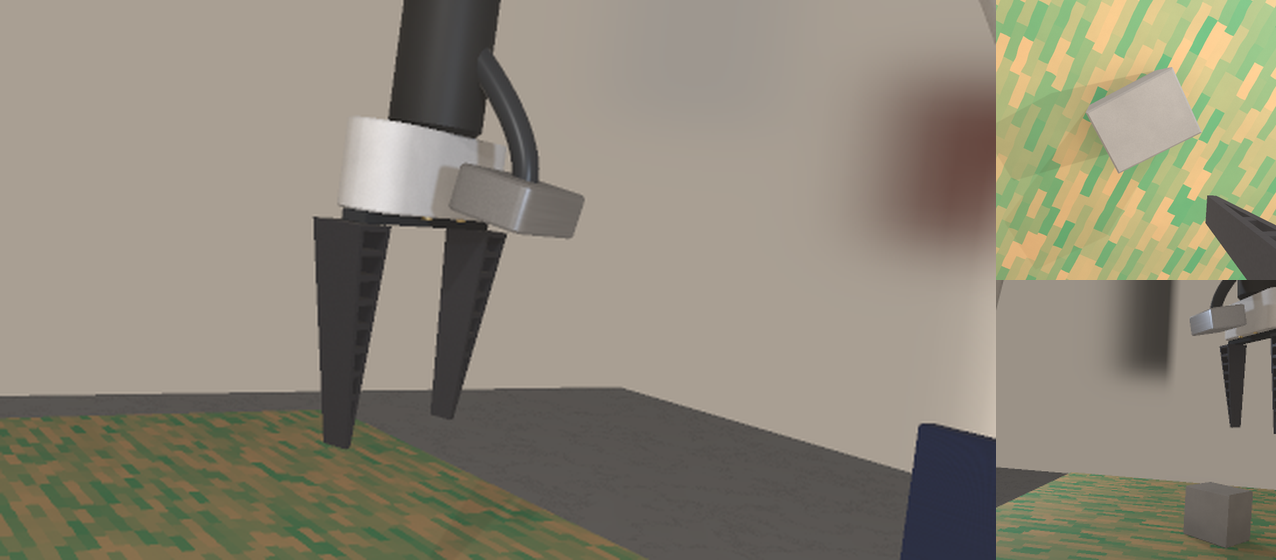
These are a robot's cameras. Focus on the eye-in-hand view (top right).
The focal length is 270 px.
Q1. If I'm looking through this camera, how far away is the block seen at <1143, 119>?
A1. 0.193 m

Q2. Tell me how far into the scene the spot at pixel <998, 77> sits, measured from the camera.
A2. 0.233 m

Q3. Can you tell how far the spot at pixel <1034, 257> is from the camera?
A3. 0.274 m

Q4. what is distance of the spot at pixel <1042, 16> to the camera
A4. 0.227 m

Q5. How much distance separates the camera from the spot at pixel <1082, 77>?
A5. 0.242 m

Q6. Which is farther out, the spot at pixel <1016, 163> or the spot at pixel <1167, 95>?
A6. The spot at pixel <1016, 163>

Q7. Could you tell me how far apart the block seen at <1143, 119> and the spot at pixel <1042, 16> really are?
A7. 0.131 m

Q8. What's the distance to the spot at pixel <1216, 127> from the camera position?
A8. 0.268 m

